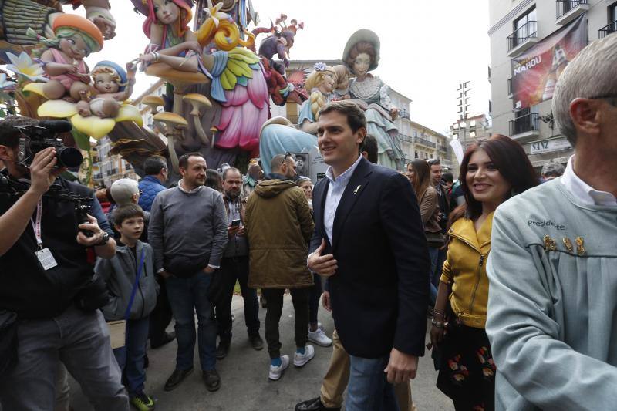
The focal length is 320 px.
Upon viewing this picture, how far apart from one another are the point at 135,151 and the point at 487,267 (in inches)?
595

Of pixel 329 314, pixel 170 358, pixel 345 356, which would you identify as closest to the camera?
pixel 345 356

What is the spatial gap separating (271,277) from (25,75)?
41.6 feet

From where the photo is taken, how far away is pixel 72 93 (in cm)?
1095

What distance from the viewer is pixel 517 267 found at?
33.8 inches

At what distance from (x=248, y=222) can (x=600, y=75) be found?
9.48 feet

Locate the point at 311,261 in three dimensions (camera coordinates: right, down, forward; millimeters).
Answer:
(16, 325, 1857)

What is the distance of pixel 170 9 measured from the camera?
11062mm

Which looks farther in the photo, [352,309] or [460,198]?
[460,198]

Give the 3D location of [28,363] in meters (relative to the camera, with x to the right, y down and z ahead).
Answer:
(-1.45, 0.82, 1.64)

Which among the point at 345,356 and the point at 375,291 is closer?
the point at 375,291

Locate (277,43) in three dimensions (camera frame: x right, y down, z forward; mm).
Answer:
(-1531, -7940, 15539)

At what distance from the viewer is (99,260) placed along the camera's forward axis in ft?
8.29

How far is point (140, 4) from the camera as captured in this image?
11305 mm

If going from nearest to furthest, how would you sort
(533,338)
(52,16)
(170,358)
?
(533,338)
(170,358)
(52,16)

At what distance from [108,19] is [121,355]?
13.7 m

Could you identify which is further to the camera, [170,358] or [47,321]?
[170,358]

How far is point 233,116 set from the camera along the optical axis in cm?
1331

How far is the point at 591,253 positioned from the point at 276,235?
2553mm

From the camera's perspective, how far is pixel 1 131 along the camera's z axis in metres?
1.65

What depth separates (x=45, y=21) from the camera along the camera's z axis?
11109 millimetres

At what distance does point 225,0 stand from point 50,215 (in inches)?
575

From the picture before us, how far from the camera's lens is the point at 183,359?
303cm
